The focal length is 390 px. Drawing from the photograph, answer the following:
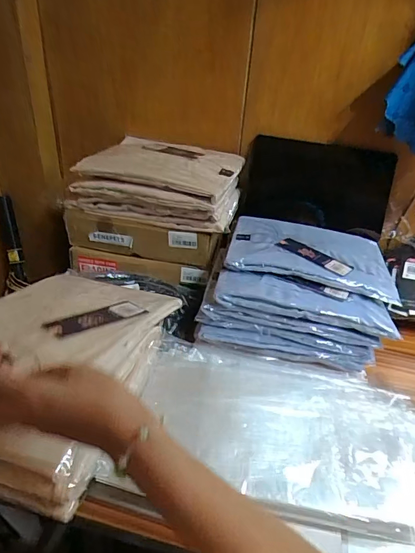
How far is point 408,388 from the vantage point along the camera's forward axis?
586mm

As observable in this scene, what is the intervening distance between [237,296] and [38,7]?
0.661 metres

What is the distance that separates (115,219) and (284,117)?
0.378 metres

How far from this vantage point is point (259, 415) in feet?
1.491

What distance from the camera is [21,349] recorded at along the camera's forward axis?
38.2 centimetres

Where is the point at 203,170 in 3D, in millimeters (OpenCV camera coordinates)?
(-8, -185, 677)

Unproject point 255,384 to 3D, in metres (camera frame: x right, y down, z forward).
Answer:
(0.061, 0.138, 0.494)

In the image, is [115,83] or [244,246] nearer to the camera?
[244,246]

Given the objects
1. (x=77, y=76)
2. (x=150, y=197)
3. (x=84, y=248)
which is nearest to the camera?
(x=150, y=197)

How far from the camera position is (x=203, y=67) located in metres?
0.777

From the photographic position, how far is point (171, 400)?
0.459m

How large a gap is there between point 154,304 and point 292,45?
0.491 metres

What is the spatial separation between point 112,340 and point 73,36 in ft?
2.022

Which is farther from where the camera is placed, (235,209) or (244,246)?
(235,209)

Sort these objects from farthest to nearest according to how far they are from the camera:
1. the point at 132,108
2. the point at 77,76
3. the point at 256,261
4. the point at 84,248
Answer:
the point at 132,108 > the point at 77,76 > the point at 84,248 > the point at 256,261

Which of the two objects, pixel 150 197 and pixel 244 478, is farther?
pixel 150 197

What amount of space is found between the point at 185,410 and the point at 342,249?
1.242ft

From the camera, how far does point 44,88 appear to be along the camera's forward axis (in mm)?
783

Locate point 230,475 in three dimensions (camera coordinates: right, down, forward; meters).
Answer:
(0.024, 0.206, 0.402)

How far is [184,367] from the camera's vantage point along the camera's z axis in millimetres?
510

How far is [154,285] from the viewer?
0.660 m

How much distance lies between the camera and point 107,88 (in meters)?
0.837
